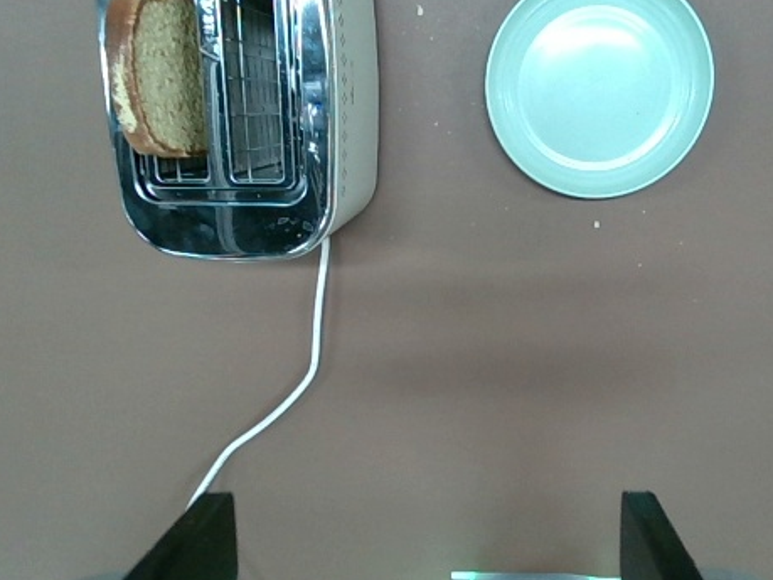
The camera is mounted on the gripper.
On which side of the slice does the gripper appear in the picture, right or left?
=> right
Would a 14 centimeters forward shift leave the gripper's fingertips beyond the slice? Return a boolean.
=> False
